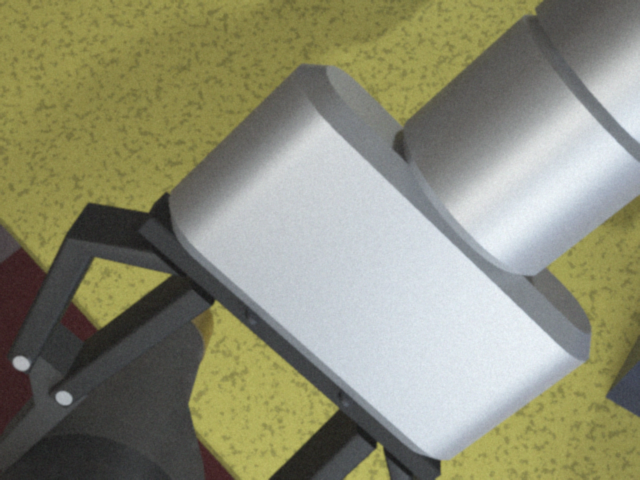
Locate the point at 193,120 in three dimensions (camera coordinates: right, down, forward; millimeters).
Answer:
(-84, -80, 747)

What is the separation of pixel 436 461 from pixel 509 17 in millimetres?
532

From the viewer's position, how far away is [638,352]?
2.095 ft

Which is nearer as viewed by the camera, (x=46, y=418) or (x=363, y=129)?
(x=363, y=129)

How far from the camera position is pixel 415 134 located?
0.266m

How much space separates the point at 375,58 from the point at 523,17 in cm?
51.4

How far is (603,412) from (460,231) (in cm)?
45.0

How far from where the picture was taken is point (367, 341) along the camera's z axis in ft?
0.933

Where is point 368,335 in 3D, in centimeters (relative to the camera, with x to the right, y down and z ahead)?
(1.2, 2.4, 28.4)

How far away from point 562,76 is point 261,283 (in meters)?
0.090

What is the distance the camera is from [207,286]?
0.950ft

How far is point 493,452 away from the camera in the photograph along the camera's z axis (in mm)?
662

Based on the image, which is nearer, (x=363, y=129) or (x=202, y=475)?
(x=363, y=129)

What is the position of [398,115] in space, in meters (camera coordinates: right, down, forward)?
(0.053, -0.084, 0.752)

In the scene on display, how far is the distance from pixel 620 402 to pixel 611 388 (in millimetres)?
11

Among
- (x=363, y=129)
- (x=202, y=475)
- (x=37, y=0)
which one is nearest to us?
(x=363, y=129)

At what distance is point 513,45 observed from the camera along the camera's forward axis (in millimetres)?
254

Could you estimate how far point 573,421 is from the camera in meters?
0.671

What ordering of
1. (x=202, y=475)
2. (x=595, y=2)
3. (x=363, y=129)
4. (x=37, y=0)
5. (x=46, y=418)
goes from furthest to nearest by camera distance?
(x=37, y=0) → (x=202, y=475) → (x=46, y=418) → (x=363, y=129) → (x=595, y=2)

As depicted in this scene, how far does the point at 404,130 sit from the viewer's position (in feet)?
0.891

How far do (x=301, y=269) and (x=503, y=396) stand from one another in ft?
0.204

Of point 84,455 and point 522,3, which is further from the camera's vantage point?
point 522,3

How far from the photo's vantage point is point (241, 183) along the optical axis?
0.886 ft
